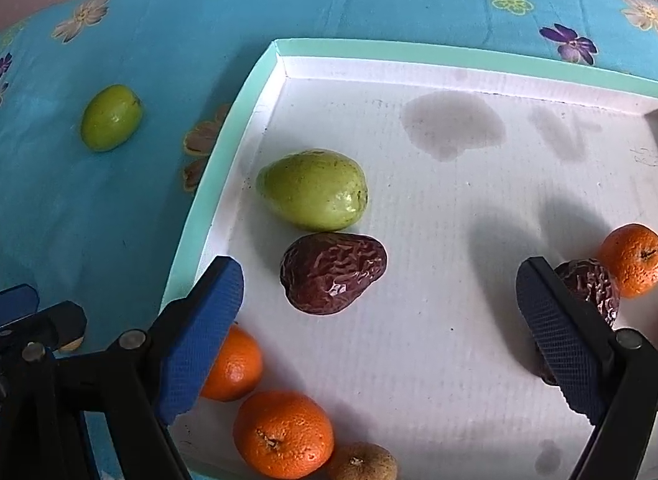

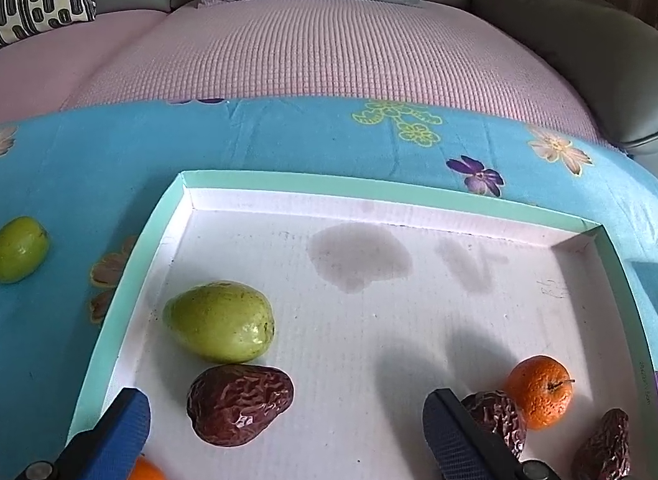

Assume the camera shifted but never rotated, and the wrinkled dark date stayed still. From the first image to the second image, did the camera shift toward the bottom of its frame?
no
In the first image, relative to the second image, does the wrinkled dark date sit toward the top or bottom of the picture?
top
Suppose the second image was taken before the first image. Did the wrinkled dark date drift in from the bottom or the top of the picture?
the bottom
